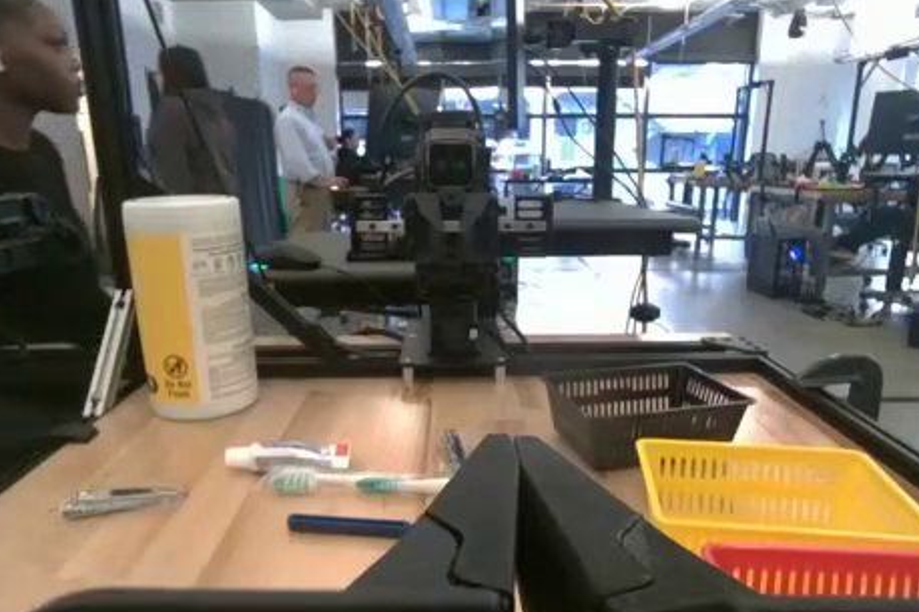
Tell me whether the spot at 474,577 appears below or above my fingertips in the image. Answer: below
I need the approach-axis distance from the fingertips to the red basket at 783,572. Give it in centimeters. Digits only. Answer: 17.5
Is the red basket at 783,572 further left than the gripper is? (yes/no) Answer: no
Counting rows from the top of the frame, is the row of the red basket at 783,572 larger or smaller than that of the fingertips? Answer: larger
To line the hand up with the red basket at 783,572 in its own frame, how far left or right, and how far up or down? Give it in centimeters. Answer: 15.5 right, 16.7 down
